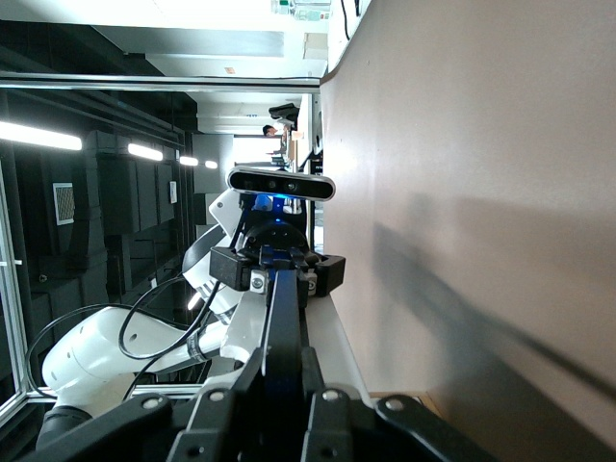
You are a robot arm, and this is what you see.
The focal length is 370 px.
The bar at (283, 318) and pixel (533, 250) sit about 16.0 cm from each other.
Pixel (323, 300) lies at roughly 29.7 cm from the camera.
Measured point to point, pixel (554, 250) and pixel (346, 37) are 83.3 cm apart.
